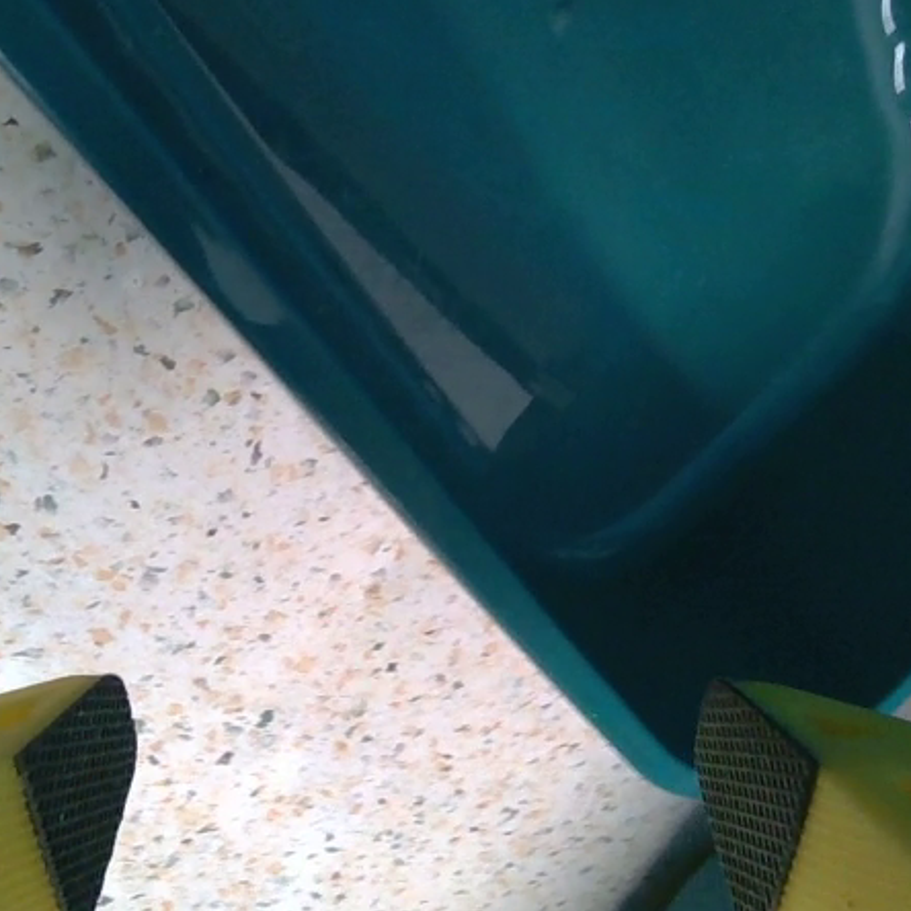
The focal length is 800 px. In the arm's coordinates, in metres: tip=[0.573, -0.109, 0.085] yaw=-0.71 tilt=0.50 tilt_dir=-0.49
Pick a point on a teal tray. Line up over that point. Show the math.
Teal tray: at (647, 247)
Where the gripper would land: (247, 494)
Error right in the picture ≈ 0.082 m
Error up in the picture ≈ 0.041 m
Picture right, in the arm's axes = (cos(yaw), sin(yaw)) = (cos(-0.71), sin(-0.71)) = (0.758, -0.652)
Picture up, in the arm's axes = (-sin(yaw), cos(yaw)) = (0.652, 0.758)
Move = error right × picture right + error up × picture up = 0.082 × (0.758, -0.652) + 0.041 × (0.652, 0.758) = (0.089, -0.022) m
New position = tip + move = (0.573, -0.109) + (0.089, -0.022) = (0.662, -0.131) m
Distance to move = √(0.089² + (-0.022)²) = 0.092 m
Already lined up (within 0.02 m)? 0.092 ≥ 0.02, so no
